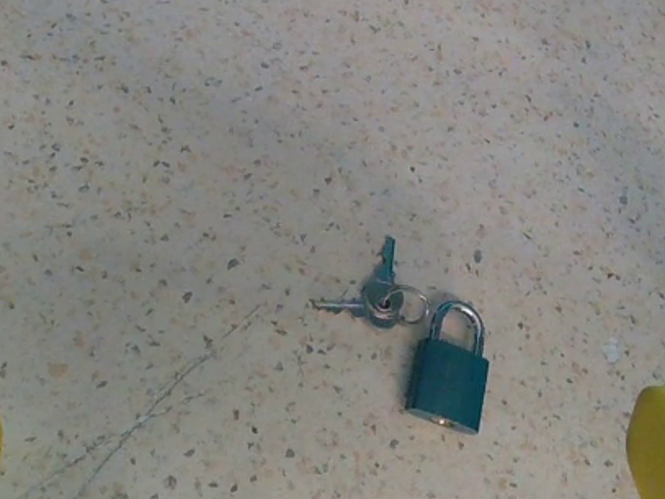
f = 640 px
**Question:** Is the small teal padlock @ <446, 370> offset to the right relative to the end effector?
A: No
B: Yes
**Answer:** B

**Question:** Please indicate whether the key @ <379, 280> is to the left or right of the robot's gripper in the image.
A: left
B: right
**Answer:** B

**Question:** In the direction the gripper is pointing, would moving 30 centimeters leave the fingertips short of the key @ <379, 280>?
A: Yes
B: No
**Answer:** B

